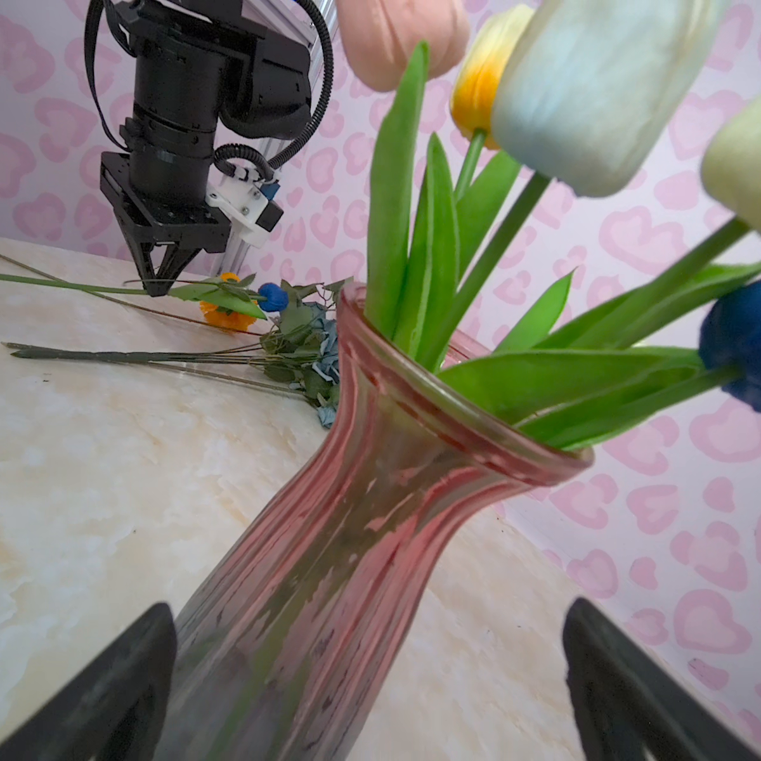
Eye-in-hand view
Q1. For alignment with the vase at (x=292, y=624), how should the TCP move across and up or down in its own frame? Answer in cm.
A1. left 2.5 centimetres; down 5.2 centimetres

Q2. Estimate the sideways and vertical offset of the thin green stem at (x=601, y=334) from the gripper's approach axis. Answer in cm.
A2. right 6.1 centimetres; up 4.9 centimetres

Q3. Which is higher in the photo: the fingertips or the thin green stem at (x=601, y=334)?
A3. the thin green stem at (x=601, y=334)

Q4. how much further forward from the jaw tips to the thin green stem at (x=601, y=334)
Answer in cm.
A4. 3.9 centimetres

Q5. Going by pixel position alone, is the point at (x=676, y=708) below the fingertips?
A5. yes

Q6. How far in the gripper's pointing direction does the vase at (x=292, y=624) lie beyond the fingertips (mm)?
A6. 37 millimetres

